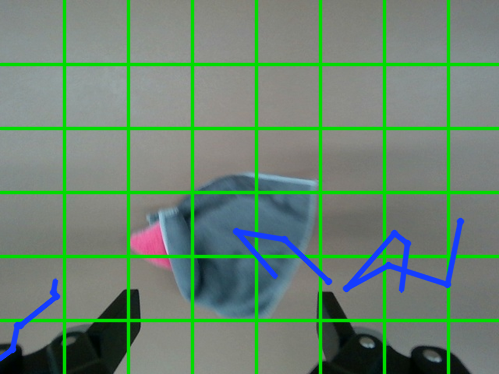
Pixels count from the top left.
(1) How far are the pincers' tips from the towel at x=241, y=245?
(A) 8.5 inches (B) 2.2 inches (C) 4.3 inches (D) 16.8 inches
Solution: (A) 8.5 inches
